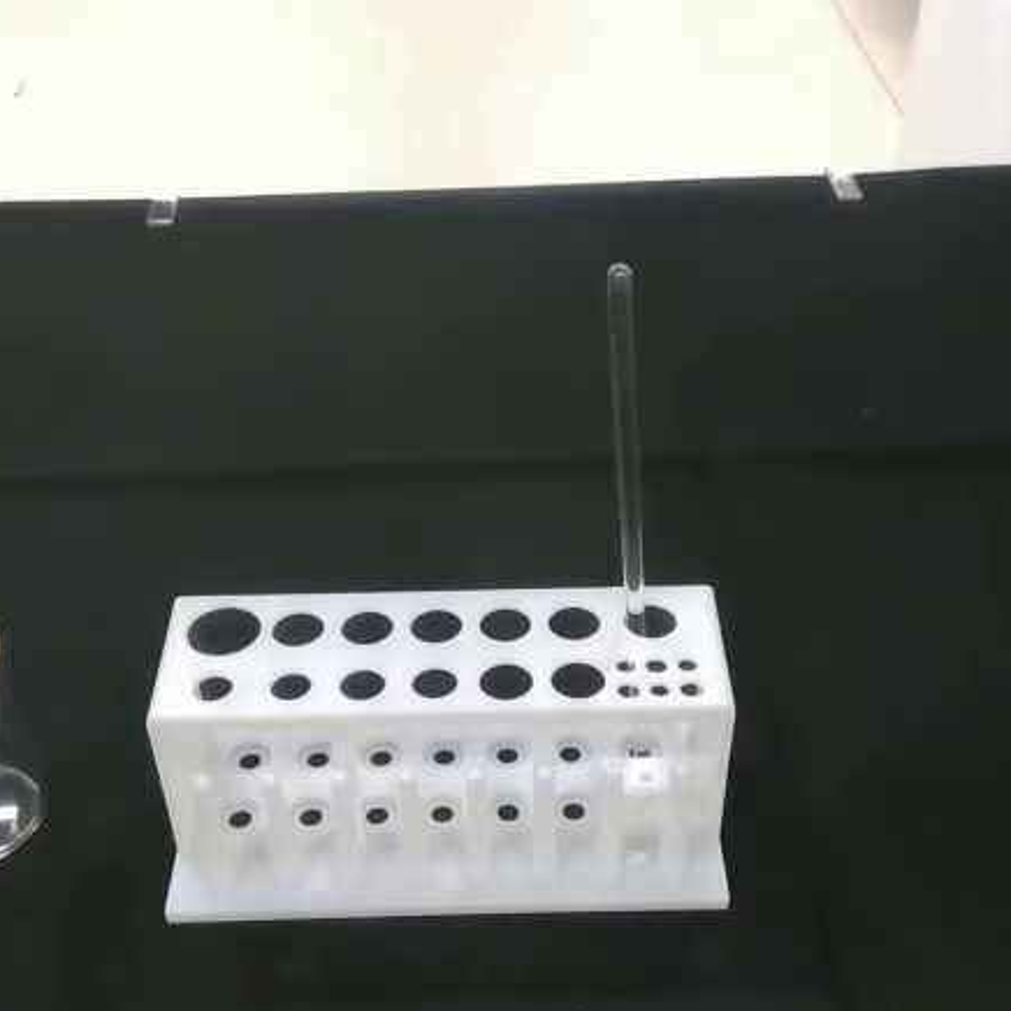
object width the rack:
0.132 meters
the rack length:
0.228 meters
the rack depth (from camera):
0.568 meters
